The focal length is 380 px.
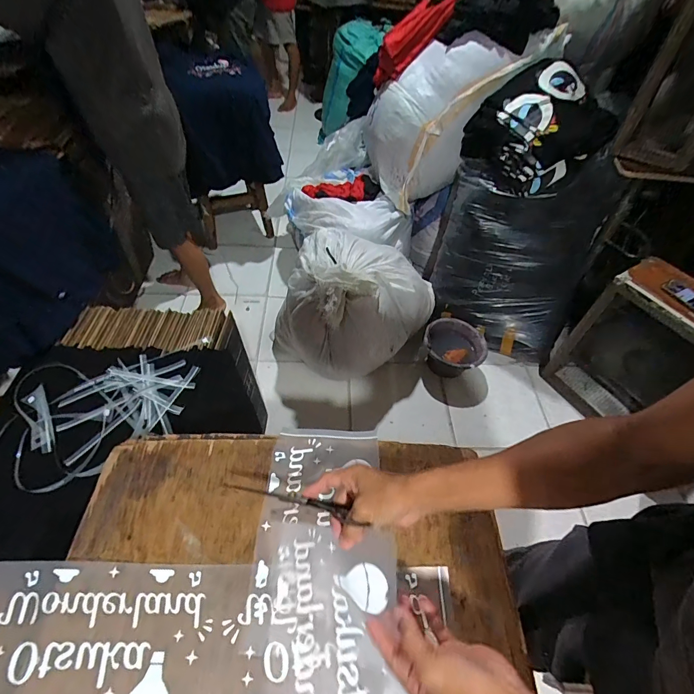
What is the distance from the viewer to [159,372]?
894mm

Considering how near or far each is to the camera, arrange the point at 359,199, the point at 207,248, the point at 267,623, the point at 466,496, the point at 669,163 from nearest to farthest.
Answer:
the point at 466,496 < the point at 267,623 < the point at 669,163 < the point at 359,199 < the point at 207,248

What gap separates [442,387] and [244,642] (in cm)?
128.2

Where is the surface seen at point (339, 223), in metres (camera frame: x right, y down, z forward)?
(-0.033, -0.563, 1.730)

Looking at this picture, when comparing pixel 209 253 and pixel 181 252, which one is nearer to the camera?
pixel 181 252

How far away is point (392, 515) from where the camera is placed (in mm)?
427

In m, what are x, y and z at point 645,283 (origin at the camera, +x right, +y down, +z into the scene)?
(0.978, -0.209, 1.241)

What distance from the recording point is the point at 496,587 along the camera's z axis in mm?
530

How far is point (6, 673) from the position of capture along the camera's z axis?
0.44 meters

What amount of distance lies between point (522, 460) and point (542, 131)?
4.387 feet

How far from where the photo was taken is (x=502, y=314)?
1636 millimetres

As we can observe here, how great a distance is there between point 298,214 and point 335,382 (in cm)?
87.3

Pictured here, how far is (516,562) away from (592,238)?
141.4cm

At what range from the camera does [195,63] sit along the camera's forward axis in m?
1.70

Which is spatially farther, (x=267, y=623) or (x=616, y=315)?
(x=616, y=315)

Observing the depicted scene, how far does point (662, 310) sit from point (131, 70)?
1.82 metres

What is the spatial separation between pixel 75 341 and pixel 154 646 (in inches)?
29.81

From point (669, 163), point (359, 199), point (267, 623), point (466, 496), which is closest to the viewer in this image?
point (466, 496)

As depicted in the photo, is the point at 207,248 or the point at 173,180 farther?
the point at 207,248

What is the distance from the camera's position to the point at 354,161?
2.27 metres

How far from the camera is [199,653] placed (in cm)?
45.8

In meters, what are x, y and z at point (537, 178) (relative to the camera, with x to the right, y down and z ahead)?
(0.684, -0.608, 1.362)

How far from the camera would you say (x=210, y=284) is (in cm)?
182.7
